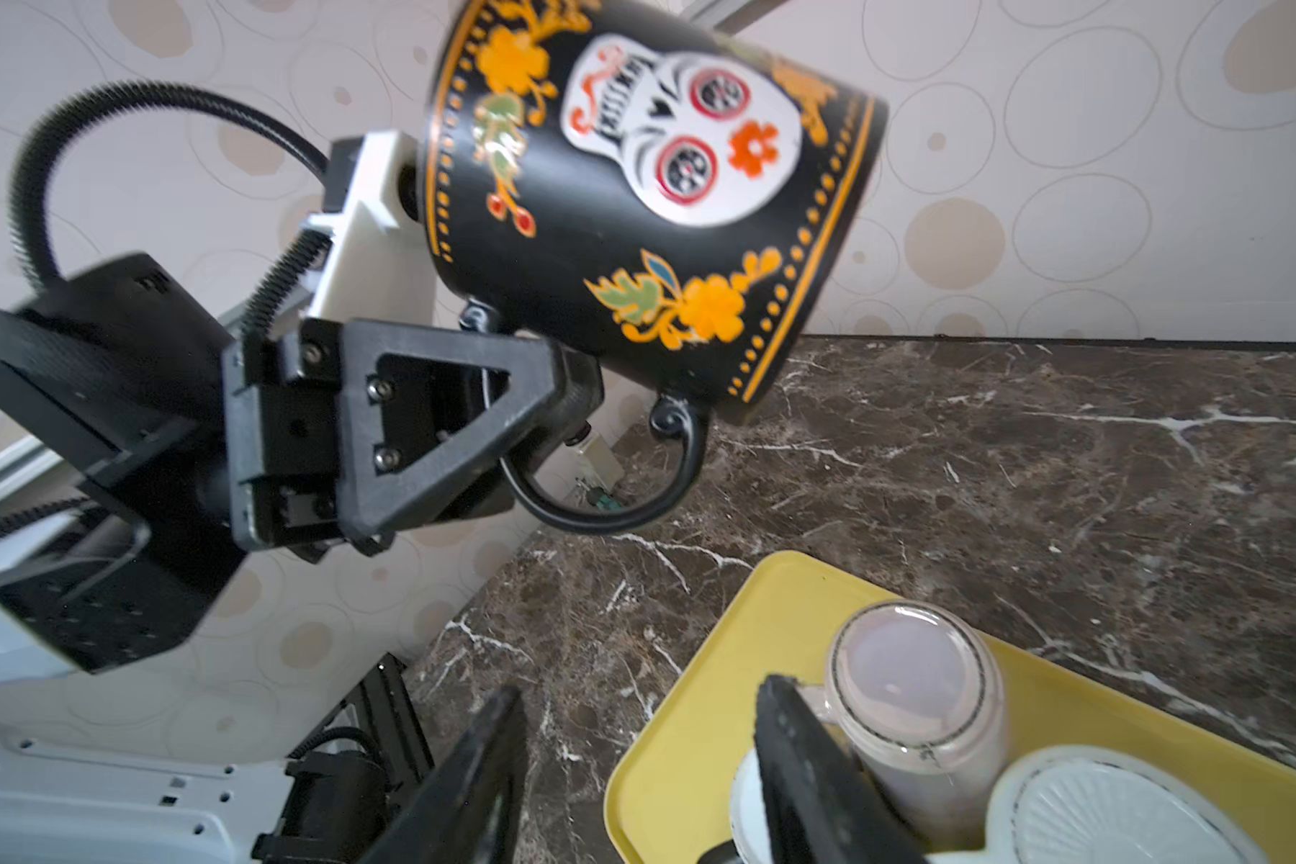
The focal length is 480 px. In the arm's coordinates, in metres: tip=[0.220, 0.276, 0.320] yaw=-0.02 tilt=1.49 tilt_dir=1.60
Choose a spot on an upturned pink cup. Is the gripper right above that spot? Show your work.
Upturned pink cup: pixel (918, 703)
Where the gripper would land: below the picture
Gap right in the picture ≈ 0.057 m
Gap up in the picture ≈ 0.081 m
Picture right, in the arm's axes = (cos(yaw), sin(yaw)) = (cos(-0.02), sin(-0.02)) = (1.000, -0.020)
Picture up, in the arm's axes = (-sin(yaw), cos(yaw)) = (0.020, 1.000)
Move = gap right * picture right + gap up * picture up = 0.057 * (1.000, -0.020) + 0.081 * (0.020, 1.000) = (0.059, 0.080) m
Goal = tip + move = (0.220, 0.276) + (0.059, 0.080) = (0.279, 0.356) m
Length of the move = sqrt(0.059^2 + 0.080^2) = 0.099 m
Lined up (within 0.02 m)? 0.099 >= 0.02, so no
